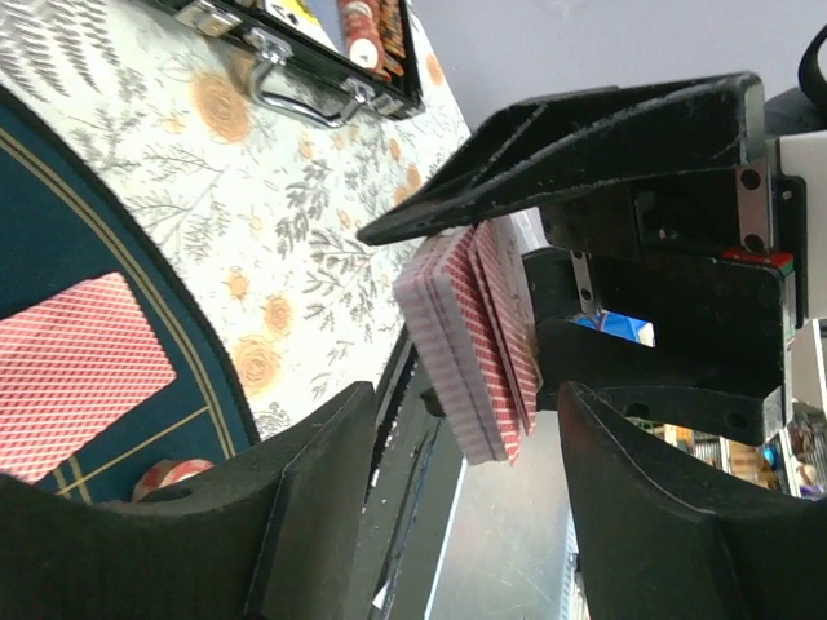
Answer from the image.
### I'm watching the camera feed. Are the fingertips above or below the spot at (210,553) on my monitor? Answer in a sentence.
In the picture, the fingertips are above the spot at (210,553).

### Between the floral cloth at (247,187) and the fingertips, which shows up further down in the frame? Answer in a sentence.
In the frame, the fingertips appear further down.

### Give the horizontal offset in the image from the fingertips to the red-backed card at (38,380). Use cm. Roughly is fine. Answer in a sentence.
To line the gripper up with the red-backed card at (38,380), it needs to move 19 centimeters left.

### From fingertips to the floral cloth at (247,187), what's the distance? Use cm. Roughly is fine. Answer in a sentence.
The floral cloth at (247,187) lies roughly 29 centimeters from the fingertips.

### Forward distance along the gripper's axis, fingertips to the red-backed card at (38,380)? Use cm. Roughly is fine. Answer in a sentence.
Looking down the gripper's axis, the fingertips are behind the red-backed card at (38,380) by 5 centimeters.

